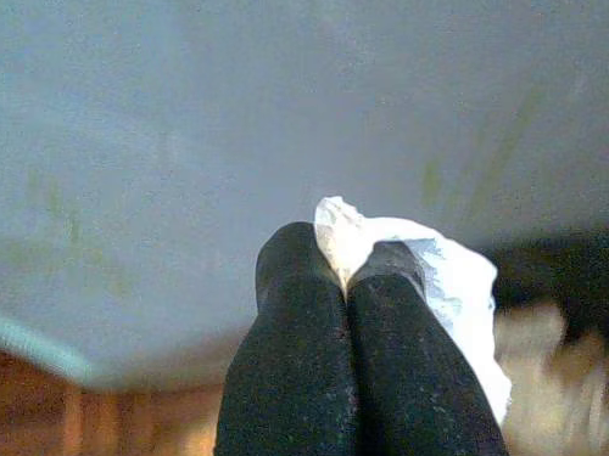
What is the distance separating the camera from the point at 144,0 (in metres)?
0.179

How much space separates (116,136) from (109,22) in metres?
0.067

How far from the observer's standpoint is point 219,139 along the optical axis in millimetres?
257

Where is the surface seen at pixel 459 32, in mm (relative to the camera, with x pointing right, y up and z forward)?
(72, 91, 225)

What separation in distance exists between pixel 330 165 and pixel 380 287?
234 mm

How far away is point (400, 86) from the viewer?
25.0 centimetres

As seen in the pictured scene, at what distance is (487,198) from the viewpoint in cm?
39.1

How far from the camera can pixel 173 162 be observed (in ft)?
0.876

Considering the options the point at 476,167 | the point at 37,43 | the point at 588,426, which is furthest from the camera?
the point at 588,426

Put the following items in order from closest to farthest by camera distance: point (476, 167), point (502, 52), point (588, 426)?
point (502, 52) → point (476, 167) → point (588, 426)

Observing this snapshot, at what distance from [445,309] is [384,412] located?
2.19 inches

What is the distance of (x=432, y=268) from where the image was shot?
0.344 ft

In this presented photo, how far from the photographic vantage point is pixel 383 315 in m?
0.067

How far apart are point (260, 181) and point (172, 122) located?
0.075 m

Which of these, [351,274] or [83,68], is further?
[83,68]

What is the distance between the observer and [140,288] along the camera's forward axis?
40.7 cm

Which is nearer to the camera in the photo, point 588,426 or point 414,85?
point 414,85

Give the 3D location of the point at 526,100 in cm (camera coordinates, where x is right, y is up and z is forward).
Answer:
(12.9, 7.5, 28.4)

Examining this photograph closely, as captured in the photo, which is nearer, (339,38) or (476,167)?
(339,38)

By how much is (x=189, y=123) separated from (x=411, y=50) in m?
0.112

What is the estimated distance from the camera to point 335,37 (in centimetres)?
21.2

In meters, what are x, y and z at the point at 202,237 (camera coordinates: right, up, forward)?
(-0.073, -0.007, 0.348)

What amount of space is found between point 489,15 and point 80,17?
0.172 meters
